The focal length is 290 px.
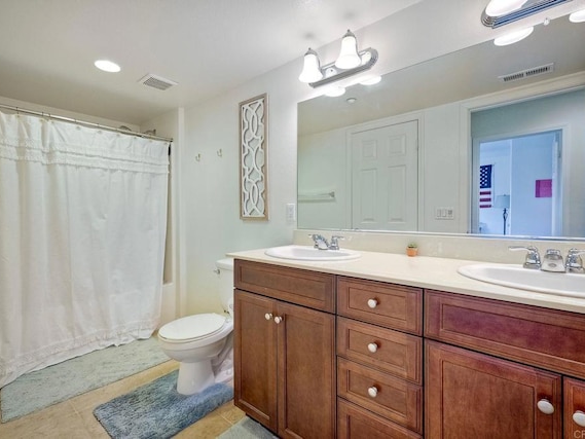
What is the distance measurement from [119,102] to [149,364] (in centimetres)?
222

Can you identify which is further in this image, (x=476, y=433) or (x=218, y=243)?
(x=218, y=243)

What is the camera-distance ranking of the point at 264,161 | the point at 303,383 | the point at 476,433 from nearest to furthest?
the point at 476,433
the point at 303,383
the point at 264,161

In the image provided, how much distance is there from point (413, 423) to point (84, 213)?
2525mm

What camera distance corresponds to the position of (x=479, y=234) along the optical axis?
4.46 ft

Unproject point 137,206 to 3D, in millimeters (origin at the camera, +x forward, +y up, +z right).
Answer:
(2540, 119, -1394)

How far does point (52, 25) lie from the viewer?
1481 millimetres

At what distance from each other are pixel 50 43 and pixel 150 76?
0.58m

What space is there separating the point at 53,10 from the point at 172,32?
0.55m

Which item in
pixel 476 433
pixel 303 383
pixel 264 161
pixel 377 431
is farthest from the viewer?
pixel 264 161

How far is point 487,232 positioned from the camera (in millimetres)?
1346

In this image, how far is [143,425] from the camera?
1.50 meters

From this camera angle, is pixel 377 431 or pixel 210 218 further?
pixel 210 218

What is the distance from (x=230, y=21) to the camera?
1525 millimetres

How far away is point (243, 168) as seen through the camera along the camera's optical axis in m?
2.24

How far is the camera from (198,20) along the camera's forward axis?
4.94ft

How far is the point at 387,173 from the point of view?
1.64m

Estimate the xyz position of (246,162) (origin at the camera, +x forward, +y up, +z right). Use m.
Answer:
(2.22, 0.43, -0.36)

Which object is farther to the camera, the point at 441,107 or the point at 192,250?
the point at 192,250

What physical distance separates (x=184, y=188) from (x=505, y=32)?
2519 mm

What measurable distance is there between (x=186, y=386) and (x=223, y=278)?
70 cm

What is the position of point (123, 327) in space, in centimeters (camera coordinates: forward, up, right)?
(245, -93, -146)

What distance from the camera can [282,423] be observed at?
135 cm
